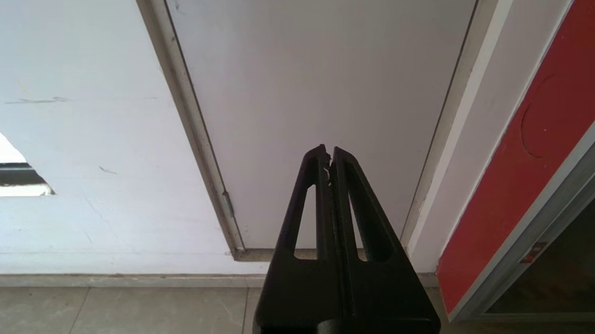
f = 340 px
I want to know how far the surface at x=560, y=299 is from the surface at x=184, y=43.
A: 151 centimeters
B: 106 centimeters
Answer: B
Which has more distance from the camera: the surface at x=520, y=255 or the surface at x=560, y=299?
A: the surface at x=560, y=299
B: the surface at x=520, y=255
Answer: A
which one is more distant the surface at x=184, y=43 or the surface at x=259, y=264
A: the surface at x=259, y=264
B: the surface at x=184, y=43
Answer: A
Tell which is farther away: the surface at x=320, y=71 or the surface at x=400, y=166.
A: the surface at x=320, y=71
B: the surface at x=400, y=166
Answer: B
